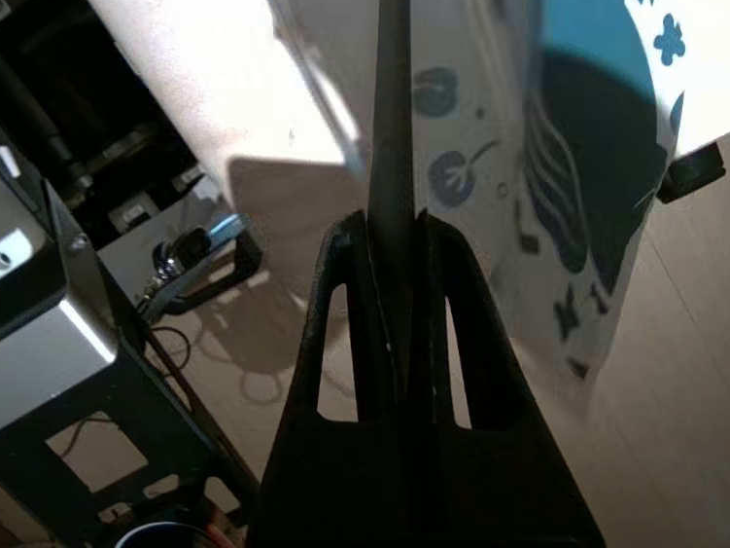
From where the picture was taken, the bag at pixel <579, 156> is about 0.20 m away.
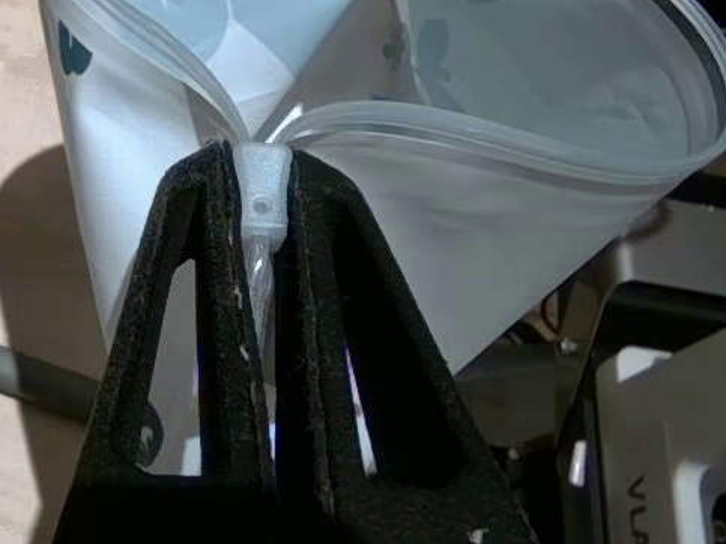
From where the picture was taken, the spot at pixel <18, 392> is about 0.24 m away.
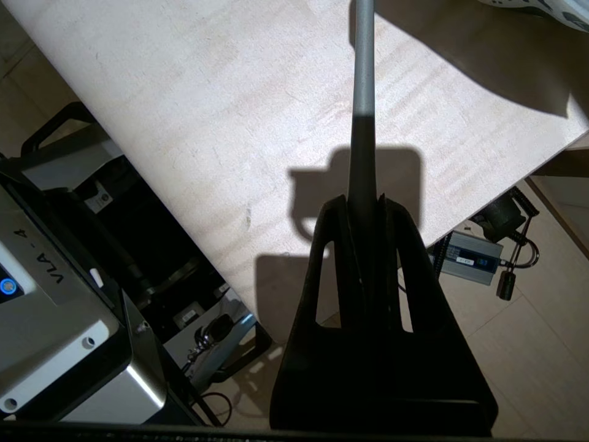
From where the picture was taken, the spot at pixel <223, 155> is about 0.21 m away.
